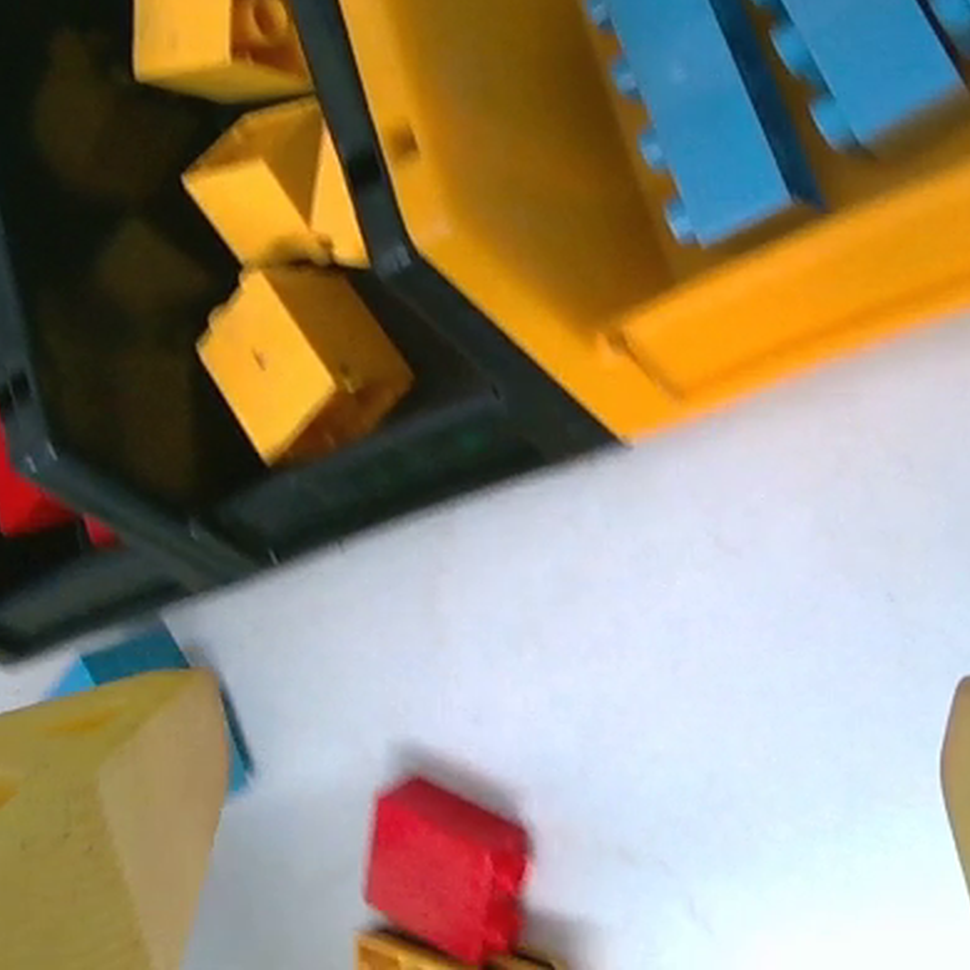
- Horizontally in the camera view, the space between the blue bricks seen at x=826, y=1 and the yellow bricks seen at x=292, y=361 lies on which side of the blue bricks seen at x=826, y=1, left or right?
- Left
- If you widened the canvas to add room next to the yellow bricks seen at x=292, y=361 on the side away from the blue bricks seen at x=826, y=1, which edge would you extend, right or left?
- Left
